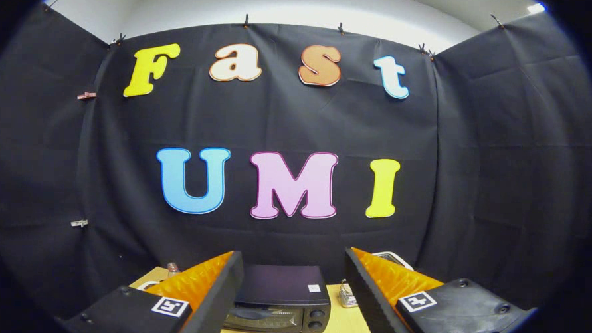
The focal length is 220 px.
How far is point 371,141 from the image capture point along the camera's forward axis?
2.976 feet

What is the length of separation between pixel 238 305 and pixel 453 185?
1086 millimetres

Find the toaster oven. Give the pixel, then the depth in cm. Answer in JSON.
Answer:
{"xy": [280, 301], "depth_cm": 43.1}

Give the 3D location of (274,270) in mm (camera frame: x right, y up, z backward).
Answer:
(-66, -367, -594)

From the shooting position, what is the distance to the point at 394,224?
0.947m

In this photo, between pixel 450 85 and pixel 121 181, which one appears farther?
pixel 450 85

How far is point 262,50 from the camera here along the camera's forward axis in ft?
2.703

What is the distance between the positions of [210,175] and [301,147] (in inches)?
15.19

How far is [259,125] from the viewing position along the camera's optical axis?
0.841m

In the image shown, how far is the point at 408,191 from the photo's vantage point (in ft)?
3.114

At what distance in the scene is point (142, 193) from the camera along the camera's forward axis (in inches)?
30.93

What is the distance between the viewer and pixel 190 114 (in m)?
0.792

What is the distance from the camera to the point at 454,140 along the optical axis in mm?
879

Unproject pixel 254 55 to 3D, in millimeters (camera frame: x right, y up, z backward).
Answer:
(-178, 553, -821)

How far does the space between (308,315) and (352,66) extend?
3.493ft

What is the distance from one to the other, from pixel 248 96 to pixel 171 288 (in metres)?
0.858
